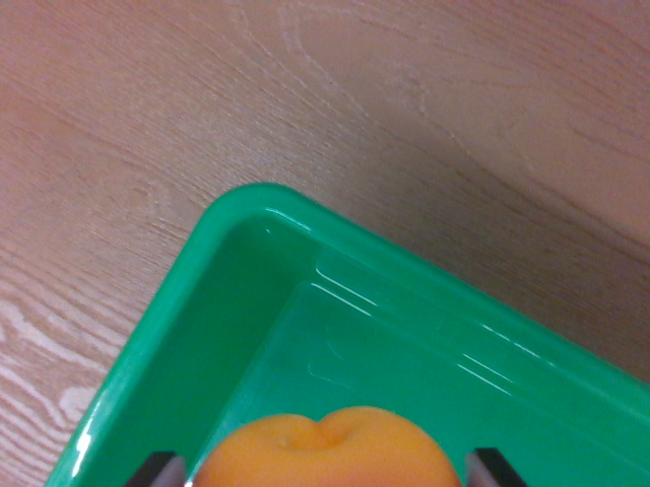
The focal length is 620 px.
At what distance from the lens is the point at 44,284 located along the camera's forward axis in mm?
365

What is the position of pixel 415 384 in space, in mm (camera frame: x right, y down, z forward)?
(47, 73, 338)

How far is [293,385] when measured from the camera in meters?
0.342

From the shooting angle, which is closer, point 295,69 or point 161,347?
point 161,347

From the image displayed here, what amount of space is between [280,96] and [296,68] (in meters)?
0.018

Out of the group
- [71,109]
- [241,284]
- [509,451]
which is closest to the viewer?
[241,284]

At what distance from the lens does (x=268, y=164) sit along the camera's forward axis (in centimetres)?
35.1

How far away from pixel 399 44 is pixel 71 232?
0.709ft

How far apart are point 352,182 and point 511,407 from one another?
0.149m

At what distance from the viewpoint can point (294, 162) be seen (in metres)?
0.349

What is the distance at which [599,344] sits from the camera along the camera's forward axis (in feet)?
1.109

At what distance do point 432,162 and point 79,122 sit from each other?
0.203 m

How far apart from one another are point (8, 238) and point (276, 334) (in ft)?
0.555

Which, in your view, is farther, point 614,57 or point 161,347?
point 614,57

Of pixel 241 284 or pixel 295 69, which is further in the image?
pixel 295 69

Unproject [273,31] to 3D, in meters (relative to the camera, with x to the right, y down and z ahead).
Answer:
(-0.031, -0.123, 0.351)

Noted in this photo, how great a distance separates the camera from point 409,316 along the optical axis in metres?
0.333

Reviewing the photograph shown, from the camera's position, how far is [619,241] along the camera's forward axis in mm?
337

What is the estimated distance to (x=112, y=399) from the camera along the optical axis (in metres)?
0.222

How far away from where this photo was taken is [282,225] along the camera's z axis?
0.223 m

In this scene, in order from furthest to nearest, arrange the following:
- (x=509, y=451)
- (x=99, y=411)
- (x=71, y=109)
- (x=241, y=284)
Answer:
(x=71, y=109) > (x=509, y=451) > (x=241, y=284) > (x=99, y=411)

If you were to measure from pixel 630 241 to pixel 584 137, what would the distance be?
0.202 feet

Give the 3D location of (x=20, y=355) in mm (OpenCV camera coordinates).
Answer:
(-181, 62, 367)
